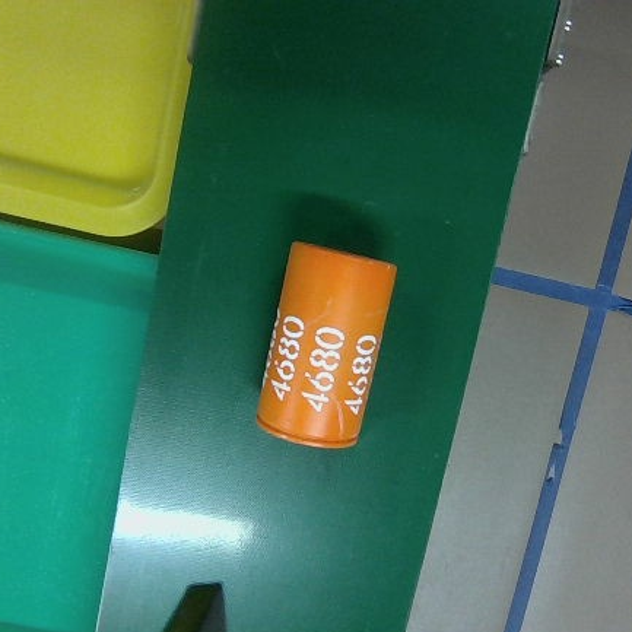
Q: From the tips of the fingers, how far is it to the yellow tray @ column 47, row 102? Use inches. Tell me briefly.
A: roughly 12.9 inches
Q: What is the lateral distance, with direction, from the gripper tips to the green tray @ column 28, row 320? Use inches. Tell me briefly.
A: Estimate: 8.0 inches left.
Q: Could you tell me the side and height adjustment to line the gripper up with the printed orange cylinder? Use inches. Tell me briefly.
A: Roughly 1.1 inches left and 2.6 inches up.
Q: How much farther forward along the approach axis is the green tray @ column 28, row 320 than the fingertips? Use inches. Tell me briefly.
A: Estimated 8.5 inches.
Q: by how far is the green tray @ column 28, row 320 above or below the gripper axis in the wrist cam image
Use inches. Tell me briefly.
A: I'd say 2.0 inches up.
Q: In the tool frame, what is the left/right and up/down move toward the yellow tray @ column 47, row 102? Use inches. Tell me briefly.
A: It's 7.3 inches left and 6.5 inches up.
